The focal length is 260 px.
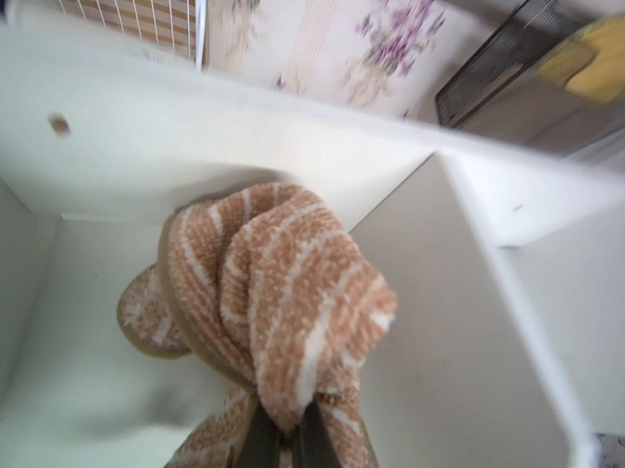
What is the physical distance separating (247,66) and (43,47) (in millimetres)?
340

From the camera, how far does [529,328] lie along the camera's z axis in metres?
0.105

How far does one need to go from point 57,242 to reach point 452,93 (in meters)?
0.462

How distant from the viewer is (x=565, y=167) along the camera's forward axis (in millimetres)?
167

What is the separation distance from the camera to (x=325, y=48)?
361 mm

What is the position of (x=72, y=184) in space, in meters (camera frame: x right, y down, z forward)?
(-0.104, -0.020, 0.104)

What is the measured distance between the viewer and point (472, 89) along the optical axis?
1.178 ft

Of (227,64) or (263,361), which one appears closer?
(263,361)

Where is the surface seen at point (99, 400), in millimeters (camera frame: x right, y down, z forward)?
(-105, 77, 120)

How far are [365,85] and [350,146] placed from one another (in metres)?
0.362

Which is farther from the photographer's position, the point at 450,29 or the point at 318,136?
the point at 450,29

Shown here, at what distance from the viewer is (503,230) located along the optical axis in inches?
8.79

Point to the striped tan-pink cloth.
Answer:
[275,283]

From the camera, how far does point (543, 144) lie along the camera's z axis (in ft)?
1.477

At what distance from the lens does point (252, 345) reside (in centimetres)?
7.7

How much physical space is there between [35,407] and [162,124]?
135 millimetres

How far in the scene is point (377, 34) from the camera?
35.8 centimetres
